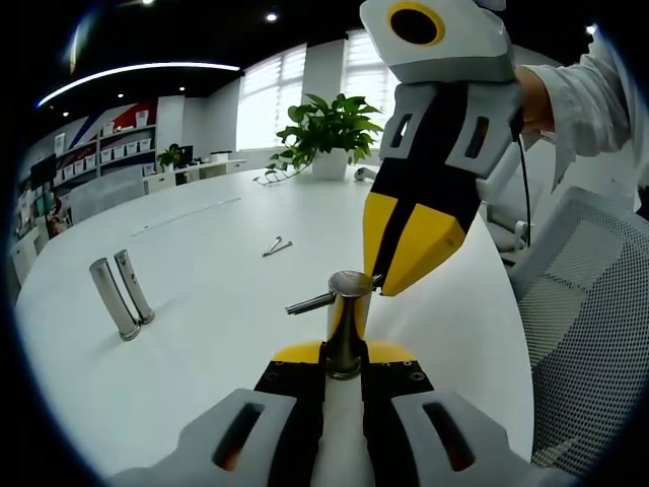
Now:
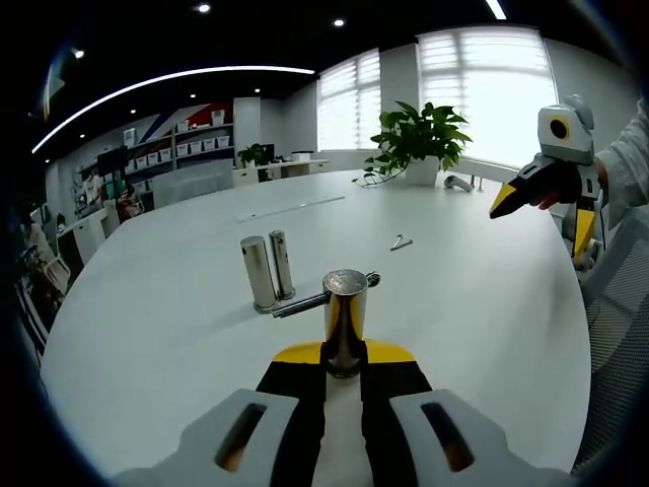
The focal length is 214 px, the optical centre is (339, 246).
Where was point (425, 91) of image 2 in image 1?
[347, 87]
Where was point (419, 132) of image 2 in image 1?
[328, 124]
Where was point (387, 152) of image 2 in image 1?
[293, 147]
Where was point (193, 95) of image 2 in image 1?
[120, 95]
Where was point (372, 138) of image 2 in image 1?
[278, 133]
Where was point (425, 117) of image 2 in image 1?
[336, 109]
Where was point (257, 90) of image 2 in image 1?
[181, 88]
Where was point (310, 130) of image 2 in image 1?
[231, 129]
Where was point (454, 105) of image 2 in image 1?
[374, 98]
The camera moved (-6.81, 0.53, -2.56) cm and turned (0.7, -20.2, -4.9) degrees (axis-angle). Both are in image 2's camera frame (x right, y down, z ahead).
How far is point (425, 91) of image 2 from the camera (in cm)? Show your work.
Match in image 1: (347, 87)
Lens distortion: too large to triangulate
Depth ≈ 200.9 cm
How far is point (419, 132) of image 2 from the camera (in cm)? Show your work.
Match in image 1: (328, 124)
Lens distortion: too large to triangulate
Depth ≈ 65.9 cm
